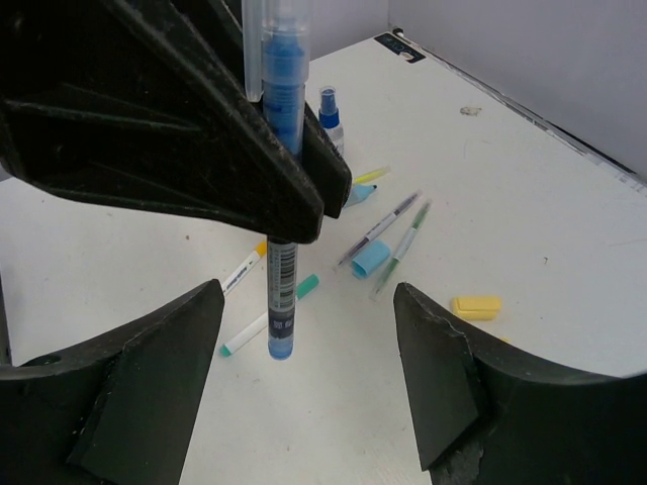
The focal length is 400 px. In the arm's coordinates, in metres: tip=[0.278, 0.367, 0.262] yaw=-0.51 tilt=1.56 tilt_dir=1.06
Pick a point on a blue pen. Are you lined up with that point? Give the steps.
Blue pen: at (286, 17)
Spot straight below the gripper: (307, 292)
Gap right in the image ≈ 0.004 m
Gap up in the image ≈ 0.006 m
Image right, in the arm's axes = (cos(yaw), sin(yaw)) = (cos(-0.51), sin(-0.51)) = (0.873, -0.488)
Image up, in the arm's axes = (-sin(yaw), cos(yaw)) = (0.488, 0.873)
Move = gap right * image right + gap up * image up = 0.004 * (0.873, -0.488) + 0.006 * (0.488, 0.873) = (0.006, 0.003) m
New position = tip + move = (0.278, 0.367) + (0.006, 0.003) = (0.284, 0.370) m
Length of the move = sqrt(0.006^2 + 0.003^2) = 0.007 m
Lined up (within 0.02 m)? 0.007 < 0.02, so yes
